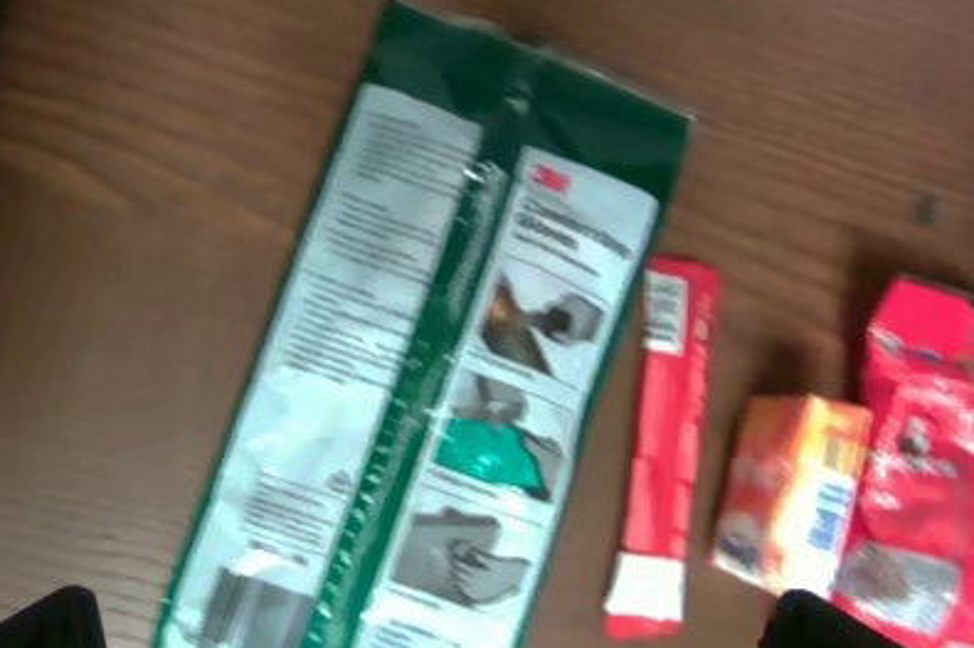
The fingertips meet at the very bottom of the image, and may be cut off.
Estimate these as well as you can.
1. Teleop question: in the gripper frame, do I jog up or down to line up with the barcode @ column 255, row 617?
down
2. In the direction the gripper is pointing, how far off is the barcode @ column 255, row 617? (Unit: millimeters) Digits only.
153
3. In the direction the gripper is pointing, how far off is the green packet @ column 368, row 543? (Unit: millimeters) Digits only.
171
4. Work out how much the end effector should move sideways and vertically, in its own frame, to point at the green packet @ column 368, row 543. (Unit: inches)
1 left and 5 down
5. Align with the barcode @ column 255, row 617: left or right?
left
